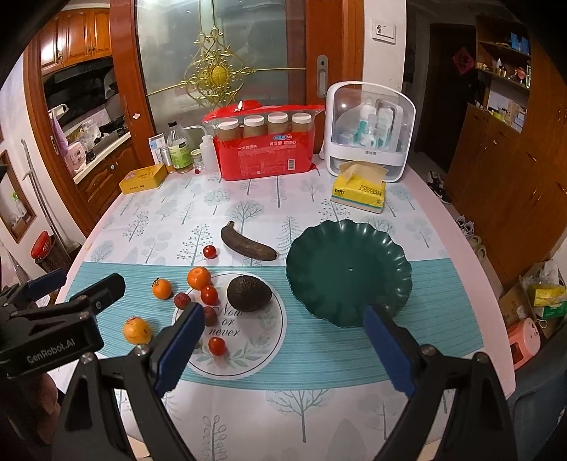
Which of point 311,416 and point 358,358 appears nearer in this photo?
point 311,416

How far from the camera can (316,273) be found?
15.20 inches

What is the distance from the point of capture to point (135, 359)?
6.4 centimetres

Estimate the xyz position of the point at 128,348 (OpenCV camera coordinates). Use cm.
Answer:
(-28.2, 18.9, 28.4)

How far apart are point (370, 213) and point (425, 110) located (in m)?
2.999

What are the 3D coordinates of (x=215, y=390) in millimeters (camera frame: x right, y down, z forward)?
(-100, 214, 254)

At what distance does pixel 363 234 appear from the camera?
43.1 centimetres

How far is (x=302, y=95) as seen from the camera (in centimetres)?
61.5

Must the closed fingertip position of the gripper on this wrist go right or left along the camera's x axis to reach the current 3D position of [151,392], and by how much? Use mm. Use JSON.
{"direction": "left", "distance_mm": 47}

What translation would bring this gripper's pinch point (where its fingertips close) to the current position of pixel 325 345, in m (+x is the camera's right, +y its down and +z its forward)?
(0.061, 0.119, 0.172)

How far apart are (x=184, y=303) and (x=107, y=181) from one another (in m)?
1.556

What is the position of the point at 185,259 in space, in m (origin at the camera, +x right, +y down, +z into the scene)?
(-0.210, 0.032, 0.425)

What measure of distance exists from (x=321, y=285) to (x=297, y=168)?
39.6cm

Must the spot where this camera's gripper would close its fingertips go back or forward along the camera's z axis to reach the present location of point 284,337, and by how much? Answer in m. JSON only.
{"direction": "forward", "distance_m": 0.184}

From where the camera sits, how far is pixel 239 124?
499mm

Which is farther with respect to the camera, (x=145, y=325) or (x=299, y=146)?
(x=299, y=146)

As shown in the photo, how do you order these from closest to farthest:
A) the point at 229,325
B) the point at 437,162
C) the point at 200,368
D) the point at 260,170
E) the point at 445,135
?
1. the point at 200,368
2. the point at 229,325
3. the point at 260,170
4. the point at 445,135
5. the point at 437,162

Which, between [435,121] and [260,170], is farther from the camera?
[435,121]

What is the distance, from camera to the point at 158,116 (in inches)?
24.37

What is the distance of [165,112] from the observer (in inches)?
24.24

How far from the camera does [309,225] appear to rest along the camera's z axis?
481 mm

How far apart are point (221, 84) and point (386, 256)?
717 millimetres

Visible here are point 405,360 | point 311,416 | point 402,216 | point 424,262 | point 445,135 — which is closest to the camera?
point 405,360

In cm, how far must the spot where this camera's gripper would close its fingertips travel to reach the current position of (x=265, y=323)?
22.4

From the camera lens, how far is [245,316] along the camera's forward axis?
0.340 metres

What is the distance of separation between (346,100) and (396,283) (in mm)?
480

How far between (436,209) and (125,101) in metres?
1.145
